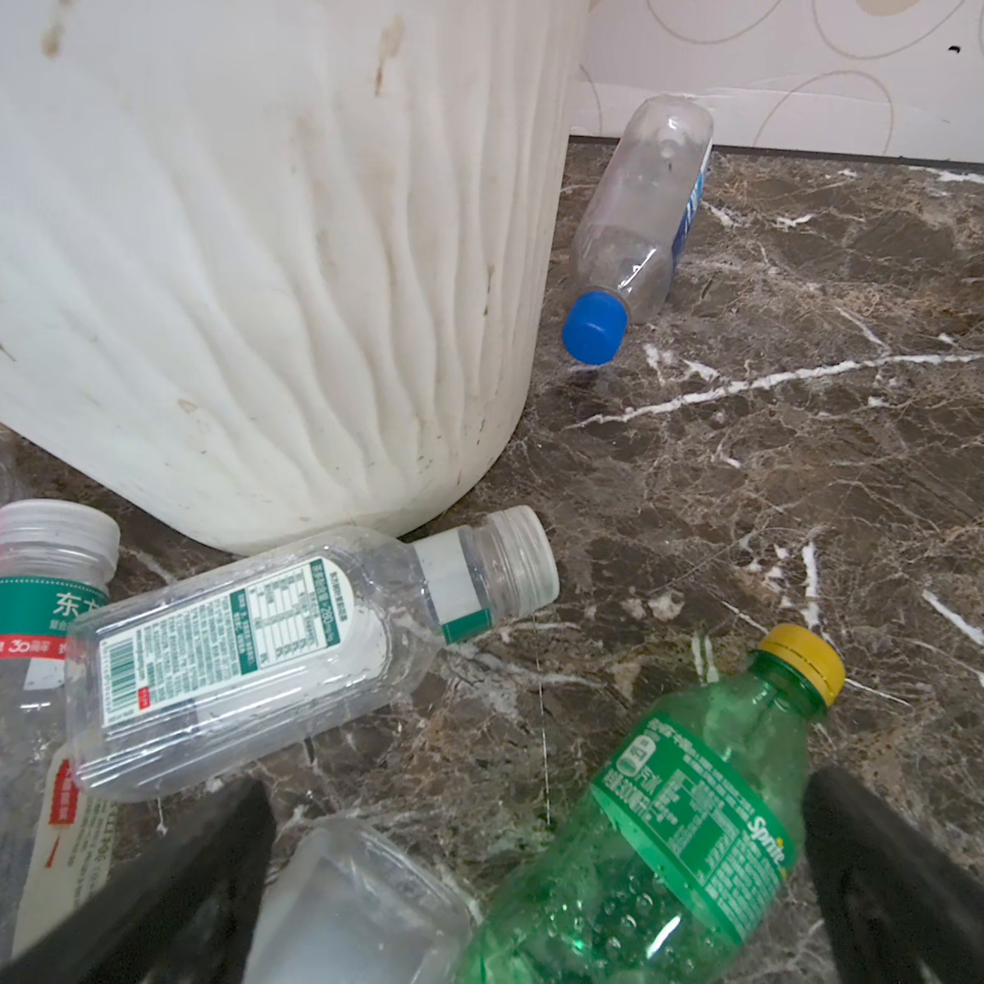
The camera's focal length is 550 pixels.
How much jaw opening does the blue-capped bottle at (634,230) require in cm? Round it. Say it as you would aloud.
Five centimetres

At what distance from the camera does the green bottle at (640,904) appear in cm? Round it. Say it as you would aloud.
Sixteen centimetres

Can you tell how far the blue-capped bottle at (634,230) is from the camera in cm? Round it. Say it as you would aloud.
Twenty-eight centimetres

